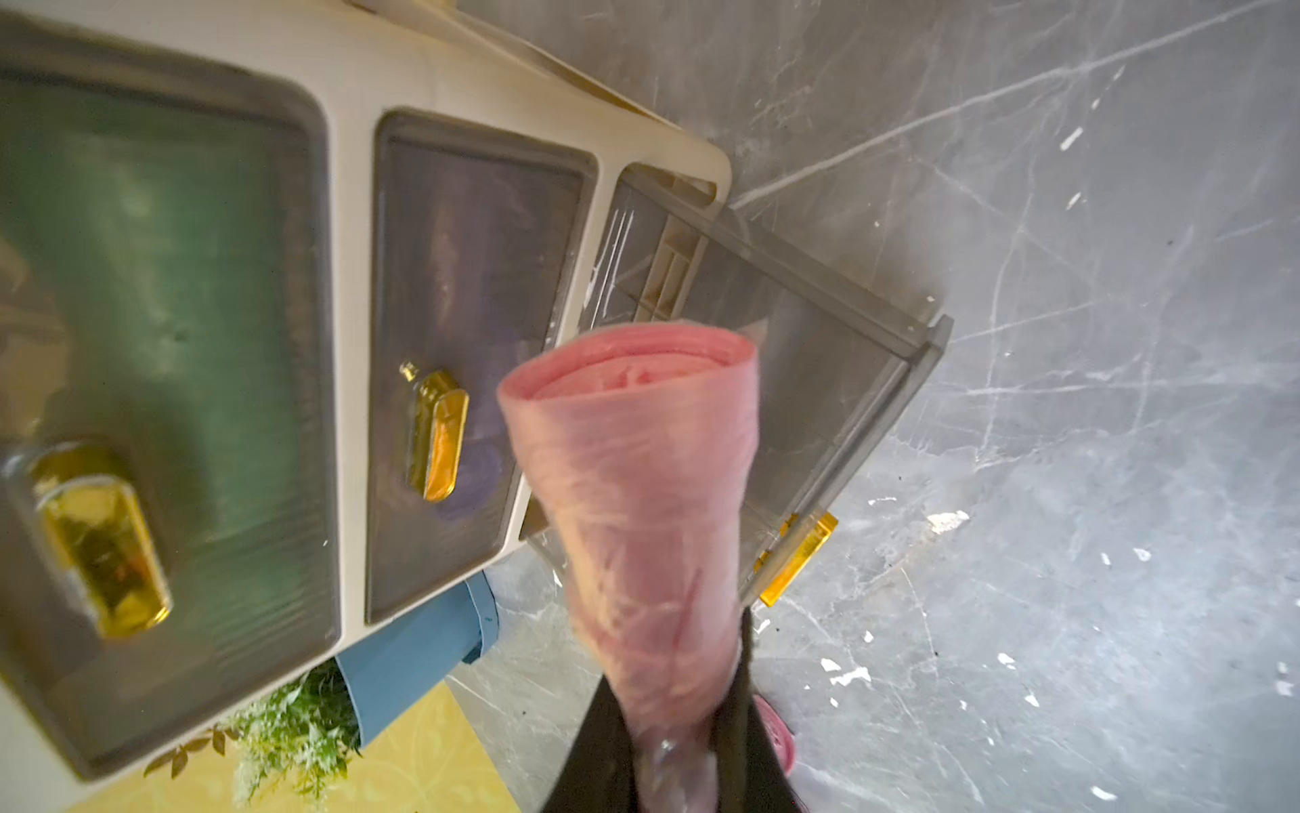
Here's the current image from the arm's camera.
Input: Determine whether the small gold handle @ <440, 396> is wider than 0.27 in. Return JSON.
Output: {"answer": true}
